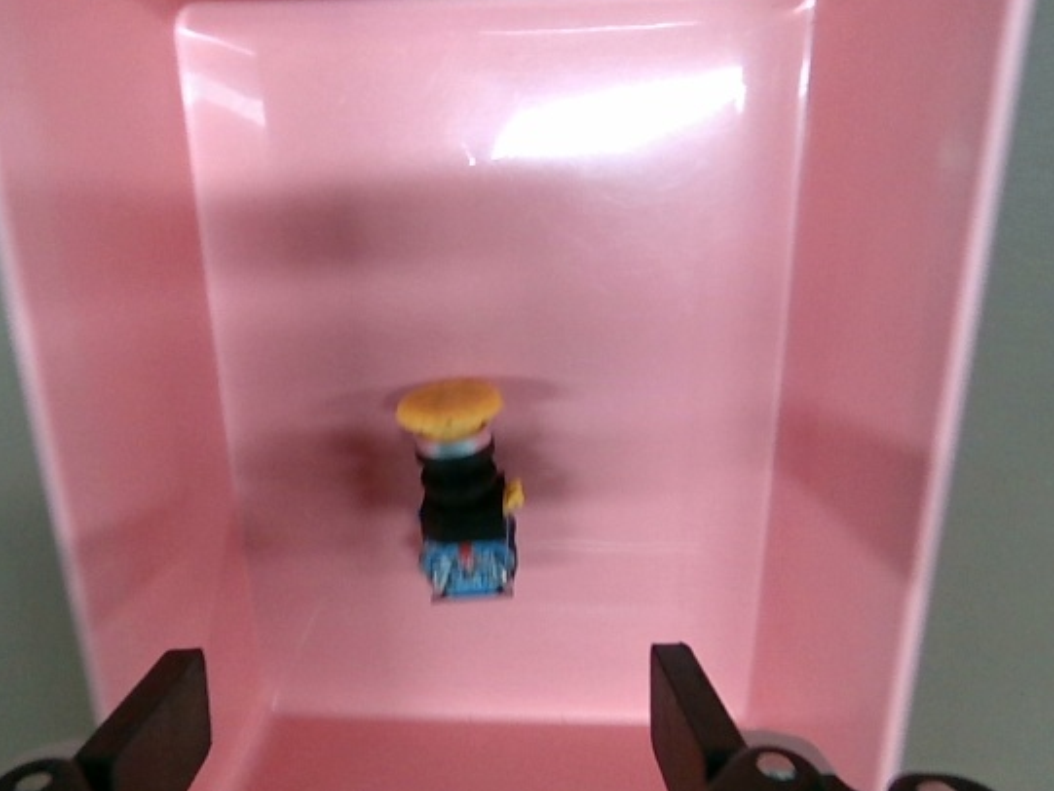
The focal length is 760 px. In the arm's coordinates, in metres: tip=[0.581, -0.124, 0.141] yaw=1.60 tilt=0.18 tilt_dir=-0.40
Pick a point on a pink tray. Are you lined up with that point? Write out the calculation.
Pink tray: at (655, 174)
Going straight down, the gripper lands at: (471, 459)
Error right in the image ≈ 0.065 m
Error up in the image ≈ 0.101 m
Image right, in the arm's axes = (cos(yaw), sin(yaw)) = (cos(1.60), sin(1.60)) = (-0.029, 1.000)
Image up, in the arm's axes = (-sin(yaw), cos(yaw)) = (-1.000, -0.029)
Move = error right × image right + error up × image up = 0.065 × (-0.029, 1.000) + 0.101 × (-1.000, -0.029) = (-0.103, 0.062) m
Target = tip + move = (0.581, -0.124) + (-0.103, 0.062) = (0.478, -0.062) m
Distance to move = √((-0.103)² + 0.062²) = 0.120 m
Lined up (within 0.02 m)? 0.120 ≥ 0.02, so no
